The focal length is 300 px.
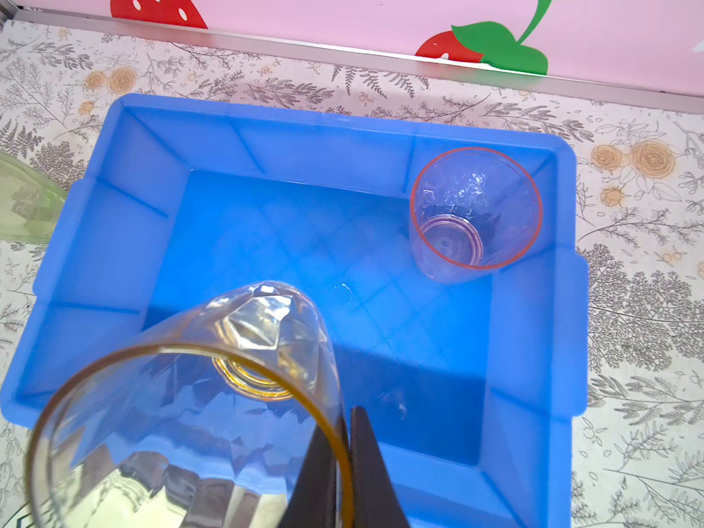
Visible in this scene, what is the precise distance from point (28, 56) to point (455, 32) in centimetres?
57.3

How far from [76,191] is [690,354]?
1.712 feet

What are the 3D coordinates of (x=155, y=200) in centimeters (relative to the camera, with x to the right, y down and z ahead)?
(-19.7, -6.0, 28.9)

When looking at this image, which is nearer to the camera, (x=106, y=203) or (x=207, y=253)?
(x=106, y=203)

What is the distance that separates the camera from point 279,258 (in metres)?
0.301

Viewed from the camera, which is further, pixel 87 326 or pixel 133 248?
pixel 133 248

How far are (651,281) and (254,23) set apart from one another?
511 mm

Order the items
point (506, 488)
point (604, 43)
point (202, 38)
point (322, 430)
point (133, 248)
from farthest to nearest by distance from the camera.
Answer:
point (202, 38) > point (604, 43) > point (133, 248) > point (506, 488) > point (322, 430)

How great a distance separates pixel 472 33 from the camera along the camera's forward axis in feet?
1.057

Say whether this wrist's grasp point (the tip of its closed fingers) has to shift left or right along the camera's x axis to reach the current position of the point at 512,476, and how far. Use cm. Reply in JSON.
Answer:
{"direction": "right", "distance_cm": 10.8}

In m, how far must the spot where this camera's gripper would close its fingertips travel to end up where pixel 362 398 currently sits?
0.183

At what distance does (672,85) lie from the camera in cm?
32.2

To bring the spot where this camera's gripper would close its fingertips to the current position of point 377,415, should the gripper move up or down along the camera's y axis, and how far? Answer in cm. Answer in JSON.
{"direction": "down", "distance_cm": 7.5}

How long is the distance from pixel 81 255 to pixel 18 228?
13.1cm

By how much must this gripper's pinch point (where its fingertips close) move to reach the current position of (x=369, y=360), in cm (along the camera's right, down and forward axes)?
(2.0, 3.3, 17.7)

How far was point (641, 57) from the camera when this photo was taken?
1.000ft

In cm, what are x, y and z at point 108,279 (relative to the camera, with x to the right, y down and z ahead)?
(-21.3, 1.2, 25.4)

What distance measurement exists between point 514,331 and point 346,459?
0.194 metres

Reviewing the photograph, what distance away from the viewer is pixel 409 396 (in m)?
0.264

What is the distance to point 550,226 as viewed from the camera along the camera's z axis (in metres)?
0.199

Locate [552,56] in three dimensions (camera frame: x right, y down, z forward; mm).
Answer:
(218, -212, 324)

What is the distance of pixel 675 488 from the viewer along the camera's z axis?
9.56 inches

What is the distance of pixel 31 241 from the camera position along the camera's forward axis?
0.307 metres

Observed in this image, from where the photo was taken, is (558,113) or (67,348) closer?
(67,348)

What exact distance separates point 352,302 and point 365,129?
14.4 centimetres

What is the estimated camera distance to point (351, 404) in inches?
10.48

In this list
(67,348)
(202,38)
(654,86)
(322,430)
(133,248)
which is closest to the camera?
(322,430)
